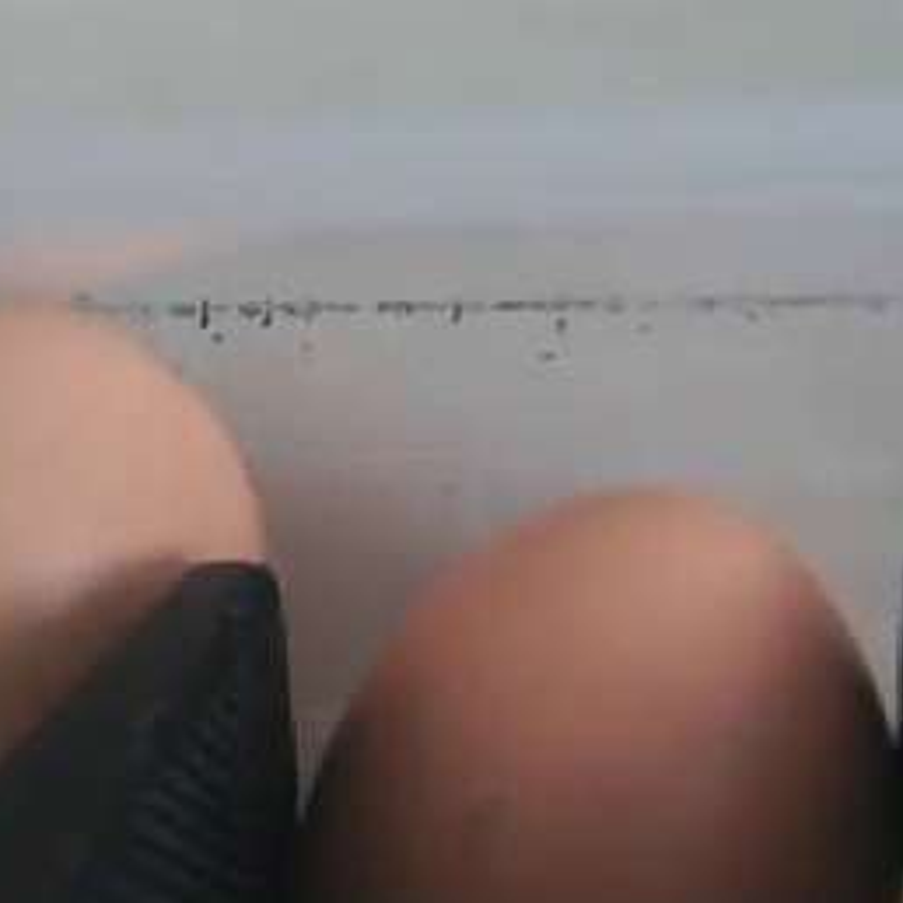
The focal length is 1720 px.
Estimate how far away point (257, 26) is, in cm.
16.6
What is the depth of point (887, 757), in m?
0.11
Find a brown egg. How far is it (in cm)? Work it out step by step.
Location: (600, 848)
Edge pixels: (313, 801), (890, 801)
Apparent span = 890 - 313 = 577 px
Physical span ≈ 3.7 cm
Depth = focal length · physical span / apparent span = 1720 · 3.7 / 577 = 11.0 cm
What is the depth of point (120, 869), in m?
0.08
